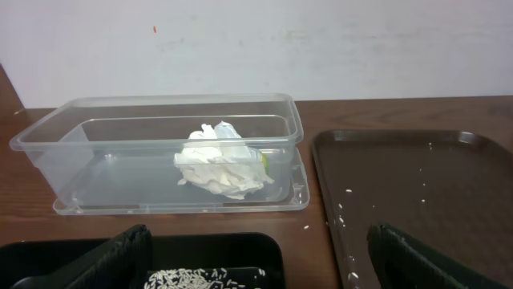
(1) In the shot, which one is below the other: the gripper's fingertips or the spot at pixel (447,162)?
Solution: the gripper's fingertips
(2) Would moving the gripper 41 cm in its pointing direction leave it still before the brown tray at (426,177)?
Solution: no
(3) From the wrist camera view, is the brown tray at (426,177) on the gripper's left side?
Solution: no
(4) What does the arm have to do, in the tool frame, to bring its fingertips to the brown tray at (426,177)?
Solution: 23.9 cm to the right; 13.1 cm down; 23.8 cm forward
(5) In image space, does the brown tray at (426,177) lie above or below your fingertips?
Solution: above
